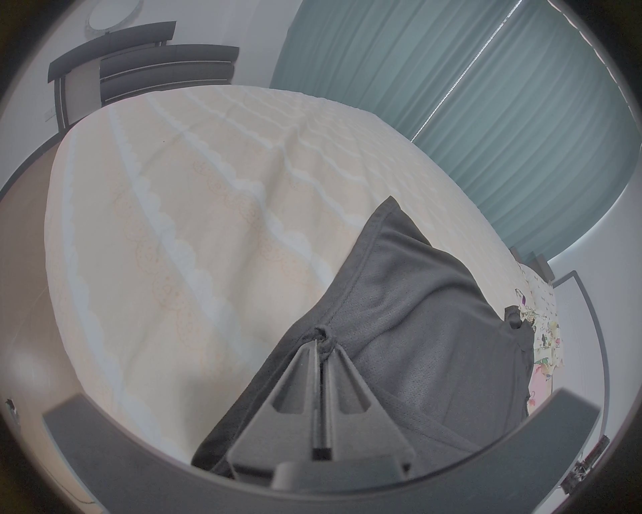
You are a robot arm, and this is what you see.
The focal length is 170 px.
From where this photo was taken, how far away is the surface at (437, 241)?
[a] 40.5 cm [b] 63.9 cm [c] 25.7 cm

[c] 25.7 cm

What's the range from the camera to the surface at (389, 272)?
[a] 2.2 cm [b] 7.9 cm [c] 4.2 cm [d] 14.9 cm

[d] 14.9 cm

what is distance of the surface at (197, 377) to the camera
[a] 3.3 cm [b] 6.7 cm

[b] 6.7 cm

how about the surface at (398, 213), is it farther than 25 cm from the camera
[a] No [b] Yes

[a] No

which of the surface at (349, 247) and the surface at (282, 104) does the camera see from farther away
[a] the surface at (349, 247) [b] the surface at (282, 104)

[b] the surface at (282, 104)

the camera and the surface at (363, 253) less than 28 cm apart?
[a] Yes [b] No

[a] Yes

